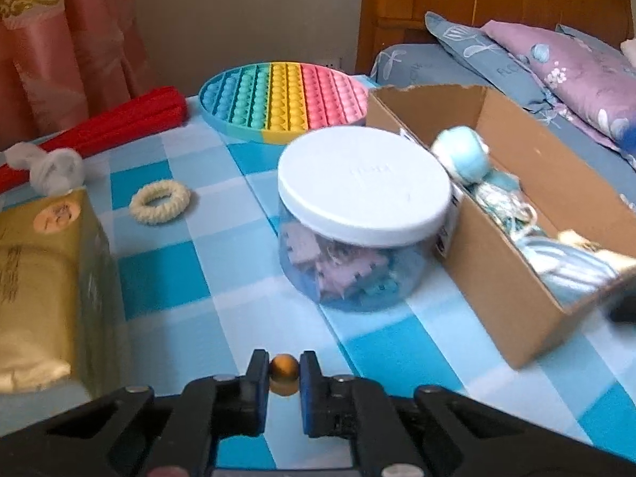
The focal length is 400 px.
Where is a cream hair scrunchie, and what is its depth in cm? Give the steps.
Pixel: (160, 203)
Edge pixels: (129, 210), (192, 194)
Span in pixels = √((192 − 129)² + (210 − 194)²) = 65 px
True span ≈ 4.9 cm
Distance from the camera = focal length × true span ÷ span in pixels = 400 × 4.9 ÷ 65 = 30.2 cm
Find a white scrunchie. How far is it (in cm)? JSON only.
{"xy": [56, 167], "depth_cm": 28.9}
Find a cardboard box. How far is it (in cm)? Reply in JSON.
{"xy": [558, 206], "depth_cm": 27.6}
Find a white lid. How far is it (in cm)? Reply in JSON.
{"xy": [362, 184], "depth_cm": 20.5}
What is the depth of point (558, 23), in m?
1.067
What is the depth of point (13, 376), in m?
0.136
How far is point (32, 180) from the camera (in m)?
0.291
